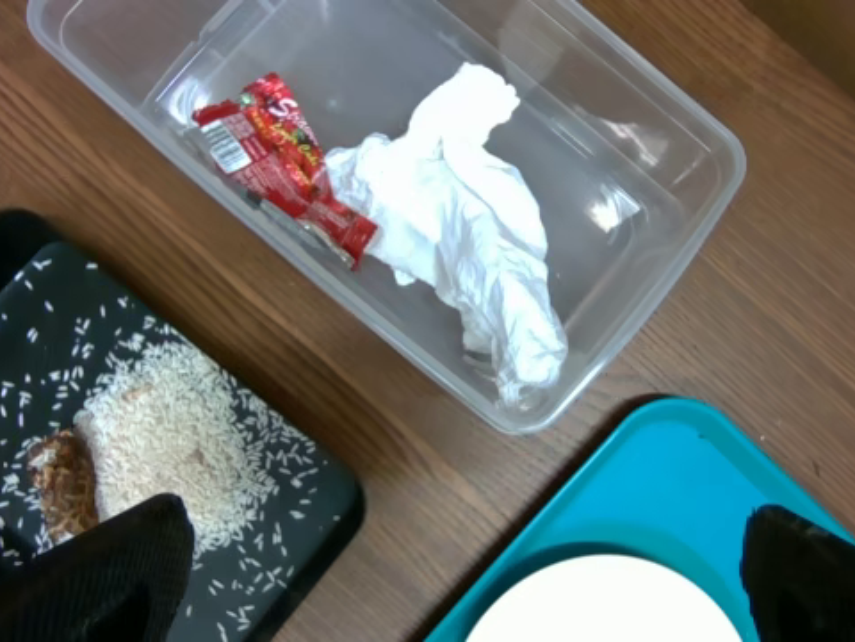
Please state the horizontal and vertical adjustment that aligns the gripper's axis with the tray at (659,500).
12 cm right, 19 cm down
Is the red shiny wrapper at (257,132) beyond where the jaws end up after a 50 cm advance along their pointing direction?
no
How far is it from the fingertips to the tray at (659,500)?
31 cm
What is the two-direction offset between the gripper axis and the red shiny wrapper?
13 cm left, 2 cm up
